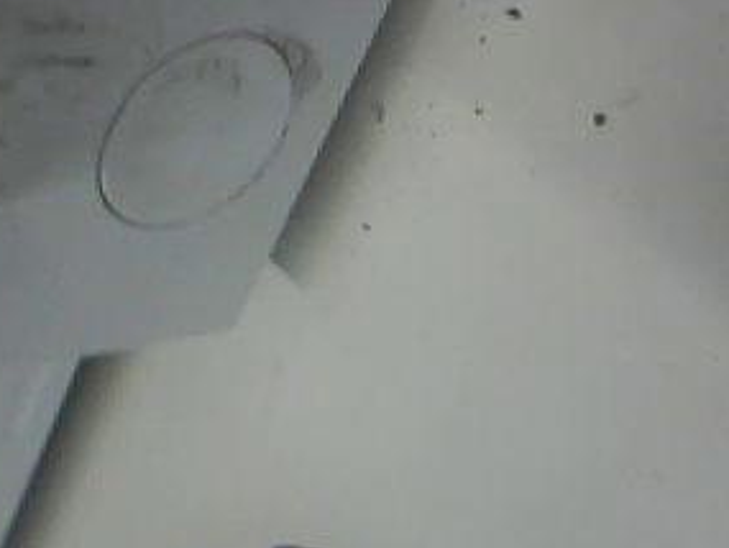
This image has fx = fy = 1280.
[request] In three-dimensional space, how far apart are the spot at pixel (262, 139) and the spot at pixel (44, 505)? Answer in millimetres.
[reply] 156 mm.
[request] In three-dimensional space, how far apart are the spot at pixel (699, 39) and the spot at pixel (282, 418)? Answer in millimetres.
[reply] 112 mm.
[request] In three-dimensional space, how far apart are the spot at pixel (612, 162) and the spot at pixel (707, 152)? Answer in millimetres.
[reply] 15 mm.
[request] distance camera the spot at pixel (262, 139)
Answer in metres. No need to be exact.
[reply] 0.20 m.
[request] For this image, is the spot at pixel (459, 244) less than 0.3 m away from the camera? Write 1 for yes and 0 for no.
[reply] 1
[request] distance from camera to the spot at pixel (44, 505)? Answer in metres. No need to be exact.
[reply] 0.32 m.
